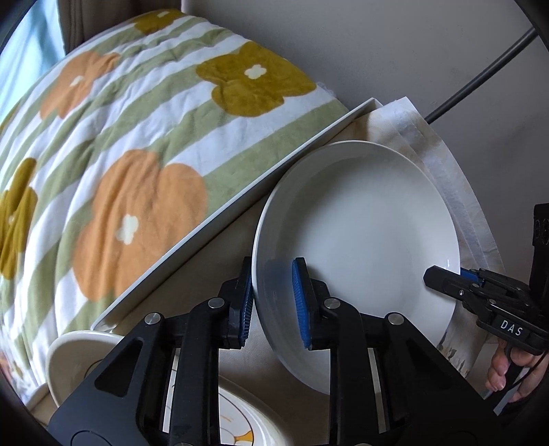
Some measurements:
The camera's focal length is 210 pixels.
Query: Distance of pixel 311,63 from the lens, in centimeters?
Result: roughly 52.3 cm
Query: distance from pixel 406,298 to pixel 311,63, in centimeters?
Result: roughly 64.5 cm
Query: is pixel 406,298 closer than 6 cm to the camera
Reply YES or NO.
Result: NO
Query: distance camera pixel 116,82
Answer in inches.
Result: roughly 13.0 in
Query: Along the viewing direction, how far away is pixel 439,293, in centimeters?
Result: roughly 12.8 cm
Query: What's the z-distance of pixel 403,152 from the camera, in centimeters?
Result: roughly 14.3 cm
